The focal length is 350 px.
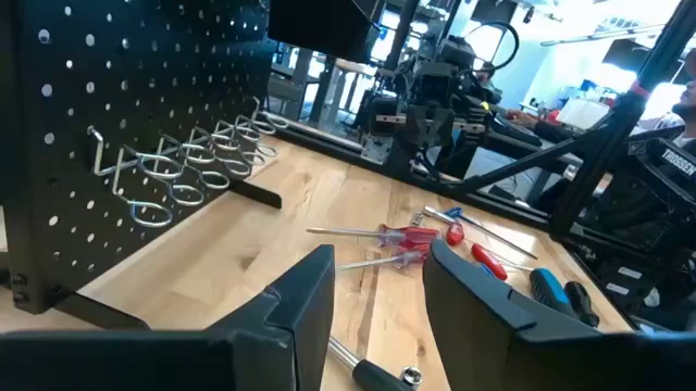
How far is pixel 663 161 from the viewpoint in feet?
2.253

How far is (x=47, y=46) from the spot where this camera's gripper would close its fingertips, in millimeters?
186

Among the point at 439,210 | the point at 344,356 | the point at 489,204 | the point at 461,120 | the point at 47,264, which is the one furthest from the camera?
the point at 489,204

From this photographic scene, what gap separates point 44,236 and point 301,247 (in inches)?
9.75

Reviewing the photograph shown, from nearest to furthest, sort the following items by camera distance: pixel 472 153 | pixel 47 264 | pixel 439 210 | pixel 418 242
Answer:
pixel 47 264, pixel 418 242, pixel 439 210, pixel 472 153

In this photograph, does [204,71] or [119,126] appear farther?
[204,71]

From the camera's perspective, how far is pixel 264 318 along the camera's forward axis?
2.39 inches

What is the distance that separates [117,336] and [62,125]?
0.207m

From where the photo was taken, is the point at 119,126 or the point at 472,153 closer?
the point at 119,126

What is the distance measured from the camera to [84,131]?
0.200 meters

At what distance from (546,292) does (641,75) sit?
0.459 metres

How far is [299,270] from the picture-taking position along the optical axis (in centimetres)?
8.3

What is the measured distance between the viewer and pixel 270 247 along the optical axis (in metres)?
0.394

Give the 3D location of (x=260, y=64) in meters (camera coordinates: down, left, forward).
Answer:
(-0.156, 0.105, 0.408)

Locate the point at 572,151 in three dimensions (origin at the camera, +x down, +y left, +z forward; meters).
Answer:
(-0.093, -0.432, 0.682)

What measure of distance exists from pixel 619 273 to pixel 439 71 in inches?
23.54

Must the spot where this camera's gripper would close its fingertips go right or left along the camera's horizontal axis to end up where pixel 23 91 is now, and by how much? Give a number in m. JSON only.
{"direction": "left", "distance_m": 0.161}

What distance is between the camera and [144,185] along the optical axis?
10.72 inches

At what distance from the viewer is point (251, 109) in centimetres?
41.6

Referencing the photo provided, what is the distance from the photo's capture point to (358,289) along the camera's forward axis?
377 millimetres

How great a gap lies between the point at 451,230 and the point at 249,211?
0.312 m

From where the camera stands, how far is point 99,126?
0.690 ft

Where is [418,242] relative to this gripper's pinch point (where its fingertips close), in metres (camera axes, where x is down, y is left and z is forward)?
(0.040, -0.081, 0.370)

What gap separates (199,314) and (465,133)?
463mm

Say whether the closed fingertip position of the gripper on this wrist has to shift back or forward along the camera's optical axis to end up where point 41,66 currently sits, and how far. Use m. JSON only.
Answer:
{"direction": "forward", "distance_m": 0.055}

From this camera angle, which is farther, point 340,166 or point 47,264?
point 340,166

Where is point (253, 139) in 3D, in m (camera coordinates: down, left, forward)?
(-0.071, 0.116, 0.420)
